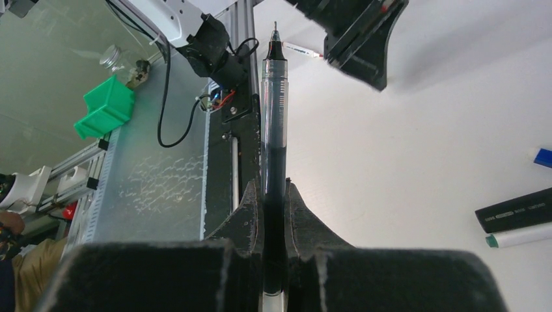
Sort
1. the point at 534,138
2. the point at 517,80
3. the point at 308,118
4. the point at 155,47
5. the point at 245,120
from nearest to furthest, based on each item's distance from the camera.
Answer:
the point at 534,138, the point at 517,80, the point at 308,118, the point at 245,120, the point at 155,47

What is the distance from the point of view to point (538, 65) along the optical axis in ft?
1.040

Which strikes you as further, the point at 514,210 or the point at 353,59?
the point at 353,59

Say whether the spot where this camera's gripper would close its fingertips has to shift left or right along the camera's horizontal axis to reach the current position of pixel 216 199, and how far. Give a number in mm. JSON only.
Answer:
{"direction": "left", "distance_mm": 105}

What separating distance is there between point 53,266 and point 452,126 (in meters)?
1.086

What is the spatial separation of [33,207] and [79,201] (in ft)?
0.620

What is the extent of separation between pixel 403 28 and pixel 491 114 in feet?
0.650

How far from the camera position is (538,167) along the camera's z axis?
27.9 centimetres

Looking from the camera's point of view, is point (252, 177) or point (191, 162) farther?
point (191, 162)

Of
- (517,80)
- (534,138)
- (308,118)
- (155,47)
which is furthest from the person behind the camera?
(155,47)

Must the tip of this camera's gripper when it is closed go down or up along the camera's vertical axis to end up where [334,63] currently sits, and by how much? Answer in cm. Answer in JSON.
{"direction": "up", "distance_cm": 12.4}

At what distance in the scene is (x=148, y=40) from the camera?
813 millimetres

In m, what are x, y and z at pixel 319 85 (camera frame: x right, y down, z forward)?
(0.070, -0.120, 0.478)

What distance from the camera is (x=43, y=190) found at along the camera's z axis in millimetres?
845

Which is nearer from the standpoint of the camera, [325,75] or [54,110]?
[325,75]

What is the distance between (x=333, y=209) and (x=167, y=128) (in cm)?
46.8

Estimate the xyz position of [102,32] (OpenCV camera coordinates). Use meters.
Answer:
(-1.362, -0.961, 2.151)

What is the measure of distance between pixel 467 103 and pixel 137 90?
84.7 cm

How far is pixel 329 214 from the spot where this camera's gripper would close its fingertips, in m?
0.240

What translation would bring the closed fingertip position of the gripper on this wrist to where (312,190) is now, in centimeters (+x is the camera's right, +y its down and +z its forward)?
(5.1, 3.2, 25.0)

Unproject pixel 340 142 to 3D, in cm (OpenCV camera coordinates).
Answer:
(9.1, -1.9, 40.9)

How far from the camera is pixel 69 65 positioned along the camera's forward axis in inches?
86.44

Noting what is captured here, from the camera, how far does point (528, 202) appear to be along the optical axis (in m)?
0.262

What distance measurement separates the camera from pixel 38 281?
837mm

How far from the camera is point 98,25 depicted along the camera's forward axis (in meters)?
2.131

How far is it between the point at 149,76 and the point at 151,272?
940mm

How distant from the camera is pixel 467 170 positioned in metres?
0.309
